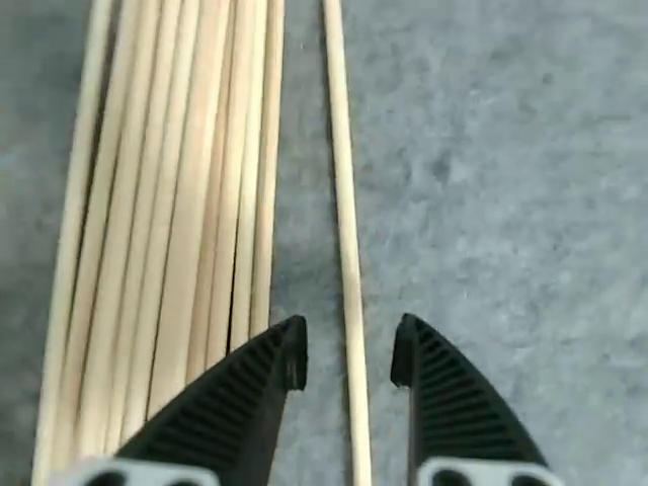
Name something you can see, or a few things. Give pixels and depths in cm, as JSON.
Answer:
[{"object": "lone chopstick", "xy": [342, 203], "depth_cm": 14.9}]

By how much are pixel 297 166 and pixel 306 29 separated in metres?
0.047

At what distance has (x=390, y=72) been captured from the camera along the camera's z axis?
153 mm

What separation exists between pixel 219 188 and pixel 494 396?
0.342 feet

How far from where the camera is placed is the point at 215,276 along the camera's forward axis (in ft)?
0.488

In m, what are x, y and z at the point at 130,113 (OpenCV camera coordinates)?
(-0.068, -0.043, 0.152)

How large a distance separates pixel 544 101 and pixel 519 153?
0.019 metres

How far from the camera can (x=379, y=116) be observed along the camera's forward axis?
153 millimetres

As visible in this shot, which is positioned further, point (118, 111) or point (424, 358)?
point (118, 111)

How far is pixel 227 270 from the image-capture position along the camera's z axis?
14.9 centimetres

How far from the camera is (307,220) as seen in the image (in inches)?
5.93

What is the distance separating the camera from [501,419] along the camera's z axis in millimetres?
88

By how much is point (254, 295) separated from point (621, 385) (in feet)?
0.399

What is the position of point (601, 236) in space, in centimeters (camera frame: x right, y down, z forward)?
(8.7, -0.2, 15.0)

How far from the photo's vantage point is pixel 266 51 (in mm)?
152

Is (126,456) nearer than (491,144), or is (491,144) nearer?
(126,456)

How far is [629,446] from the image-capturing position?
14.6 cm

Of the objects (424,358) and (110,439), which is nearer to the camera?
(424,358)
